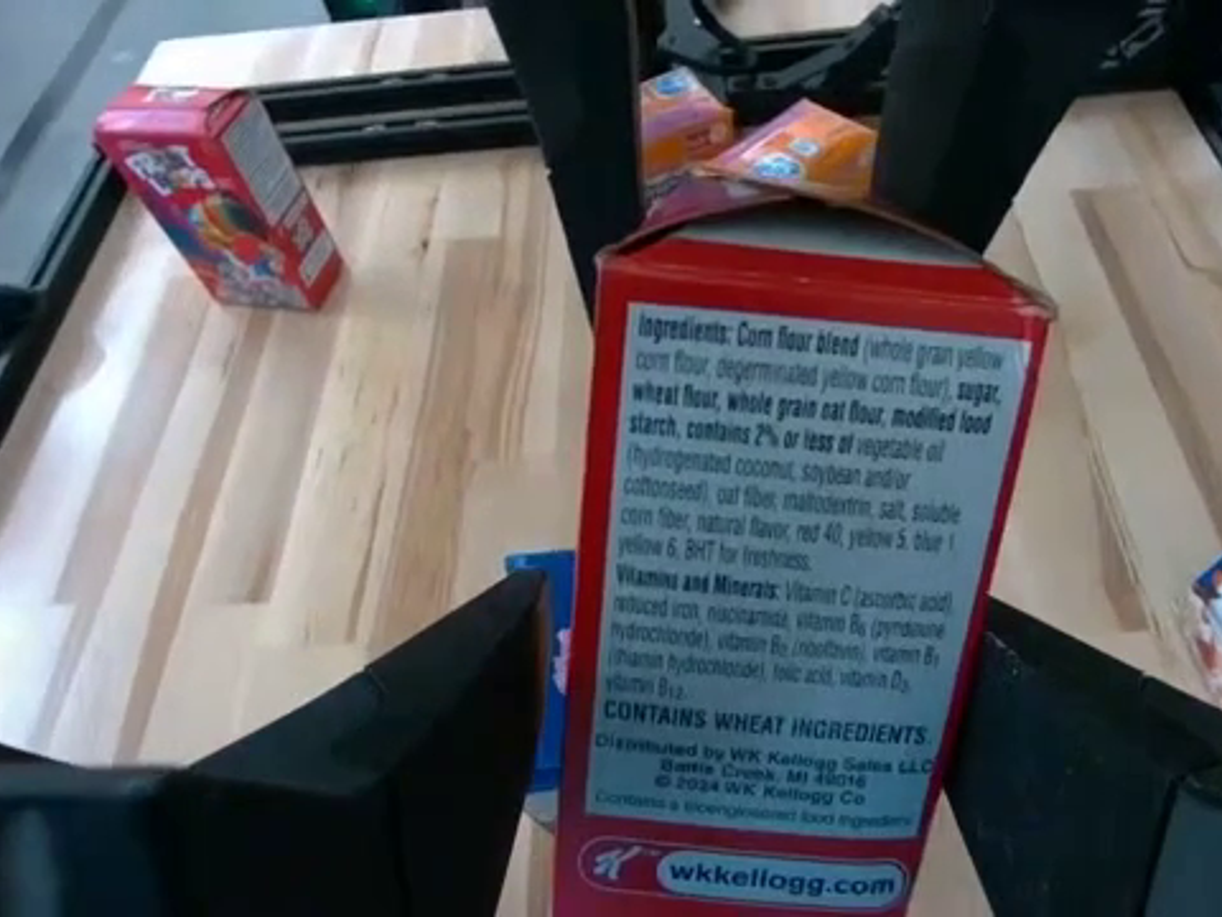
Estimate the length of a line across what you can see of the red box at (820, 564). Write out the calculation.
Real size ≈ 3.9 cm
Edge pixels: (578, 546), (990, 578)
Apparent size = sqrt((990 - 578)^2 + (578 - 546)^2) = 413 px
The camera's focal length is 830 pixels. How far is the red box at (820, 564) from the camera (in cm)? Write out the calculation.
Depth = focal length * real size / apparent size = 830 * 3.9 / 413 = 7.8 cm
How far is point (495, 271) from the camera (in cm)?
50.7
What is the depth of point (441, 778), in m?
0.068
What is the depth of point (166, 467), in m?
0.447
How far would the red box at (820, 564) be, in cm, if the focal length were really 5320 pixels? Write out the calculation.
Depth = focal length * real size / apparent size = 5320 * 3.9 / 413 = 50.2 cm
